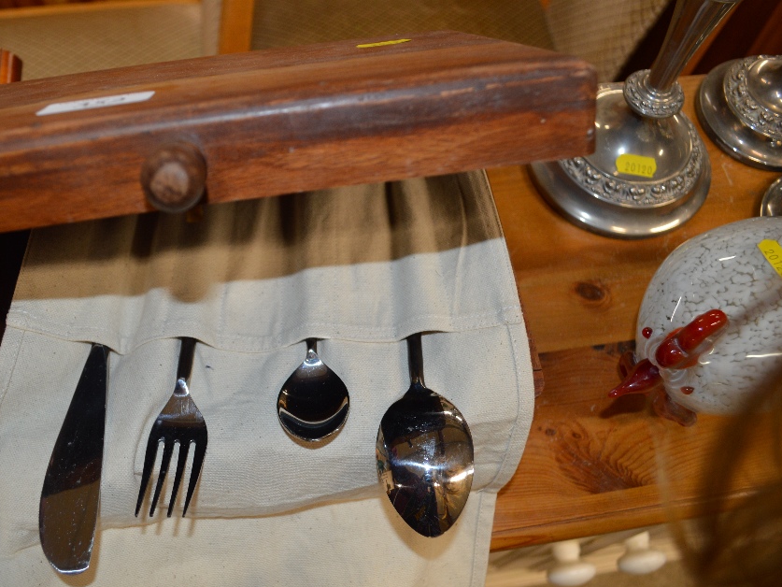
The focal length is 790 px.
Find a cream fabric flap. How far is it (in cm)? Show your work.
Location: (277, 269)
Opposite edges: (15, 295), (504, 254)
Apparent span = sqrt((504 - 15)^2 + (295 - 254)^2) = 491 px
Physical span ≈ 24.8 cm
Depth = focal length * physical span / apparent span = 790 * 24.8 / 491 = 39.9 cm
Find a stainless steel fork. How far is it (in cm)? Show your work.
Location: (178, 432)
Opposite edges: (169, 514), (191, 338)
Apparent span = sqrt((191 - 169)^2 + (514 - 338)^2) = 177 px
Physical span ≈ 8.3 cm
Depth = focal length * physical span / apparent span = 790 * 8.3 / 177 = 37.0 cm
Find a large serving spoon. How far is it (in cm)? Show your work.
Location: (425, 454)
Opposite edges: (412, 335), (433, 536)
Apparent span = sqrt((433 - 412)^2 + (536 - 335)^2) = 202 px
Physical span ≈ 9.3 cm
Depth = focal length * physical span / apparent span = 790 * 9.3 / 202 = 36.4 cm
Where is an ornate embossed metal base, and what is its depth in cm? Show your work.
Location: (630, 173)
Opposite edges: (542, 192), (704, 154)
Apparent span = sqrt((704 - 542)^2 + (192 - 154)^2) = 166 px
Physical span ≈ 10.1 cm
Depth = focal length * physical span / apparent span = 790 * 10.1 / 166 = 48.1 cm
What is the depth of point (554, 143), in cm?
29.3
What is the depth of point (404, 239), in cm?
40.4
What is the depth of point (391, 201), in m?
0.417
